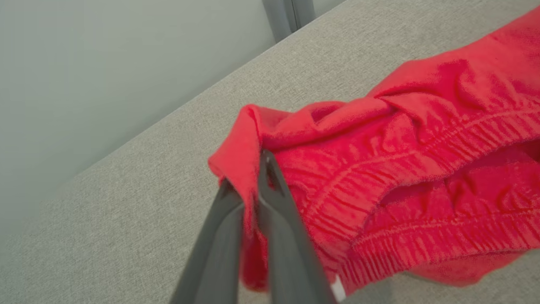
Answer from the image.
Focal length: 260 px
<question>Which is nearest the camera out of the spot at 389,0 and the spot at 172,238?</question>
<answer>spot at 172,238</answer>
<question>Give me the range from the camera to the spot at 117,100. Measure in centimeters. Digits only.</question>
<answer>53.6</answer>
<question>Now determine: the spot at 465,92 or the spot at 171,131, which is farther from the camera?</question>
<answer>spot at 171,131</answer>
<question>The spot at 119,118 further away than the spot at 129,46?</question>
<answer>Yep.</answer>
